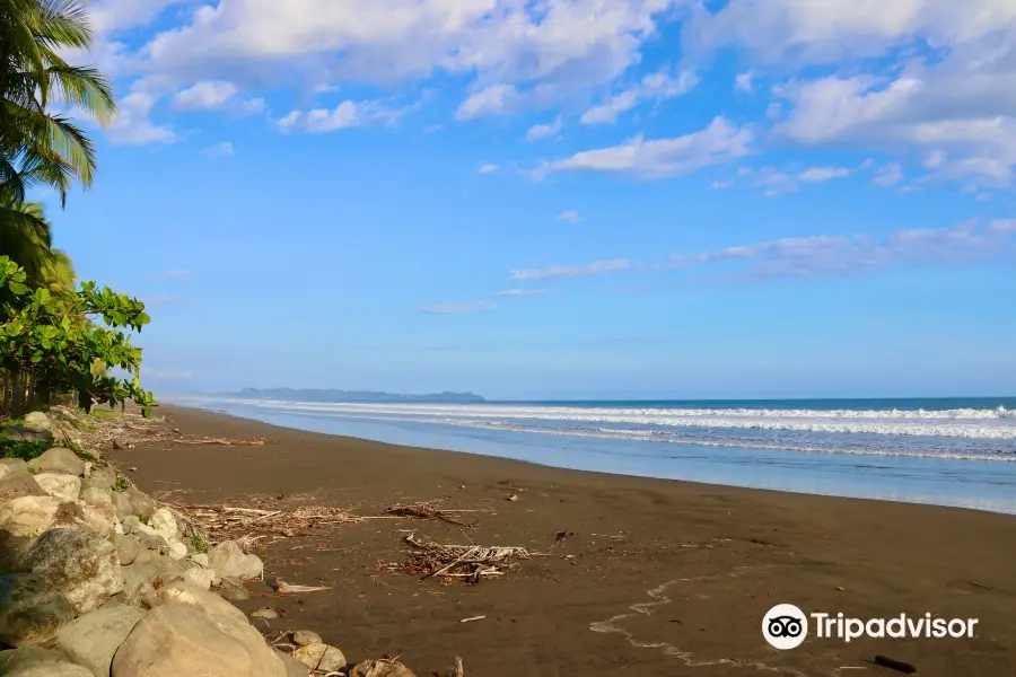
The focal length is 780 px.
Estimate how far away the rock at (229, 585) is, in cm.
689.8
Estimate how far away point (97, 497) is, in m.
6.38
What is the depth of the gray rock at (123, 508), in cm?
692.6
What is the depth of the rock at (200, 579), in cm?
669.1
